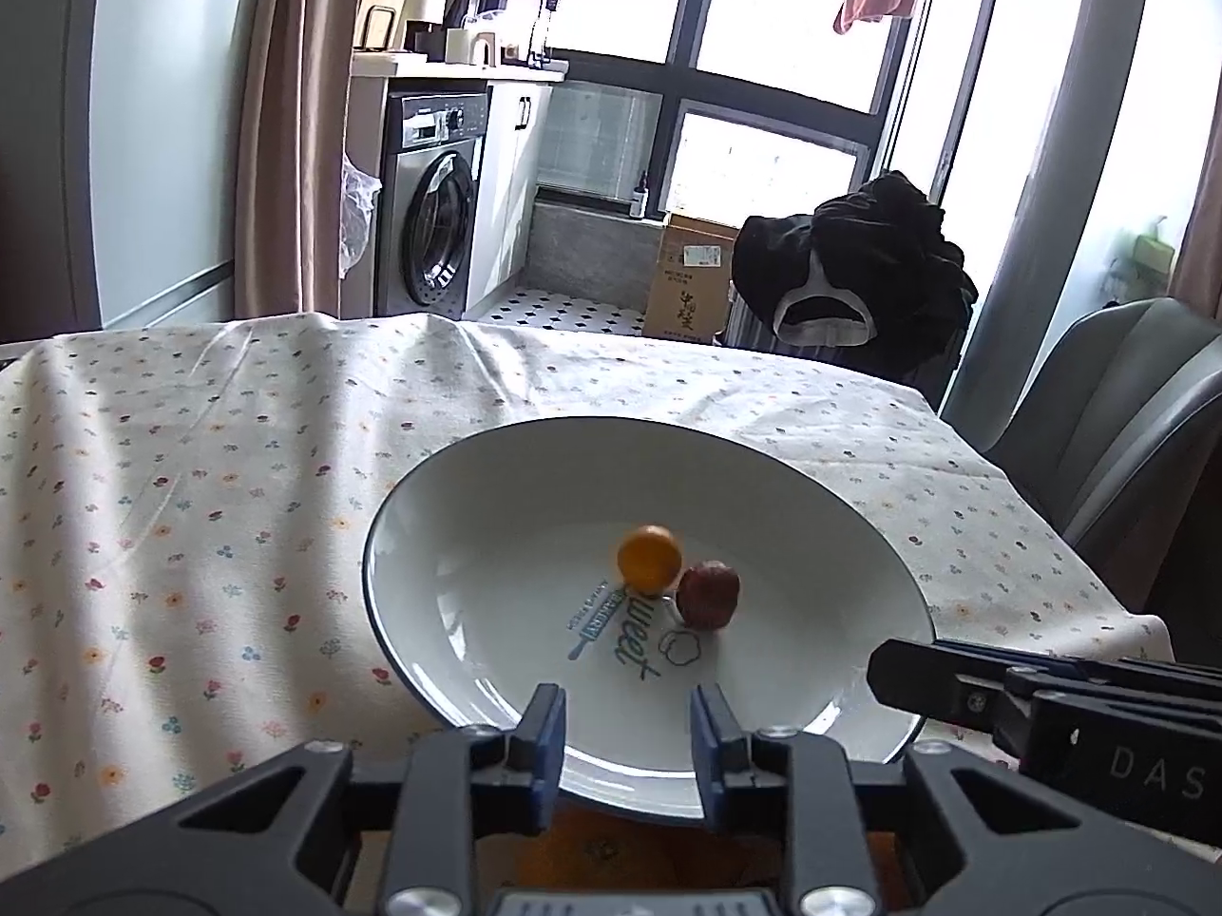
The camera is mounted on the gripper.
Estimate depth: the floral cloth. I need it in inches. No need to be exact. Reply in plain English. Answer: Close to 10 inches.
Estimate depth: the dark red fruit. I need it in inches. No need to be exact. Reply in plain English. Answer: Close to 10 inches.
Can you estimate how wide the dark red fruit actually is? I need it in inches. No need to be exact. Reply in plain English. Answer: It measures about 1 inch.
